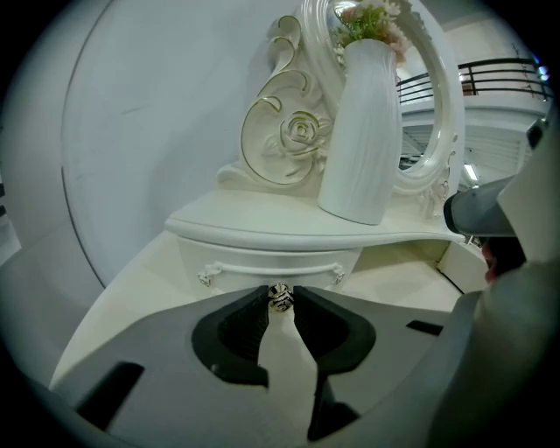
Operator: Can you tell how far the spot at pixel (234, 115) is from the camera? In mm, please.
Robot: The z-distance from the camera to the spot at pixel (234, 115) is 180 mm.
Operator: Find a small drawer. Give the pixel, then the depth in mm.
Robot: (245, 260), 100 mm
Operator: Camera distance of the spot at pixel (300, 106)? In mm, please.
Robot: The spot at pixel (300, 106) appears at a camera distance of 160 mm.
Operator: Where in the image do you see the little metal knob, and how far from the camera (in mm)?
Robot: (281, 299), 98 mm
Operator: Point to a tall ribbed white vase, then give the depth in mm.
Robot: (360, 131), 108 mm
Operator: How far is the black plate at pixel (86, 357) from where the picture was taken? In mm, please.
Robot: I'd need a view that shows the black plate, and this one doesn't.
